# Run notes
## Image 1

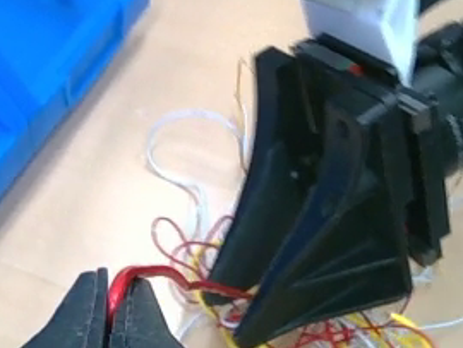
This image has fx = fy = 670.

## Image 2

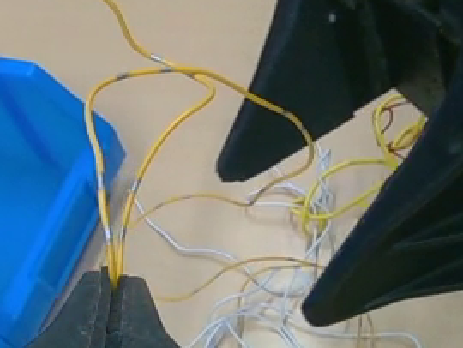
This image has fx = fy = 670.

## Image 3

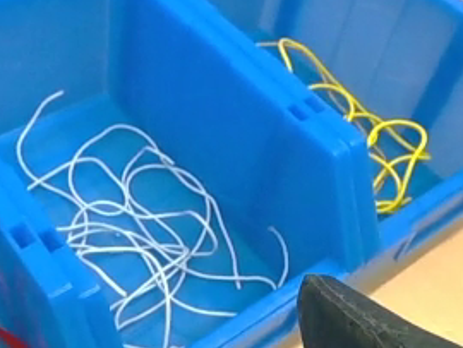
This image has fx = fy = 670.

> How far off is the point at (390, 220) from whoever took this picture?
About 382mm
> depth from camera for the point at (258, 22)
About 527mm
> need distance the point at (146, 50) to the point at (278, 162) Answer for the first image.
About 214mm
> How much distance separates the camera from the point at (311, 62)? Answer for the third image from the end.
About 285mm
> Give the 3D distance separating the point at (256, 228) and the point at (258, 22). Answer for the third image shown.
About 195mm
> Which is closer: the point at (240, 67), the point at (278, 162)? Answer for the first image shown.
The point at (278, 162)
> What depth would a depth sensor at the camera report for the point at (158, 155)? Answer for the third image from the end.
About 437mm
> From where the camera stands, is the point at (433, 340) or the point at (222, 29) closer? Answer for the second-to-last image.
The point at (433, 340)
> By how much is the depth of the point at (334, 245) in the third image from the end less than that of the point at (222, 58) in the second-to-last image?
240mm
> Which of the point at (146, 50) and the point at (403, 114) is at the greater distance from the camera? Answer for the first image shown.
The point at (146, 50)
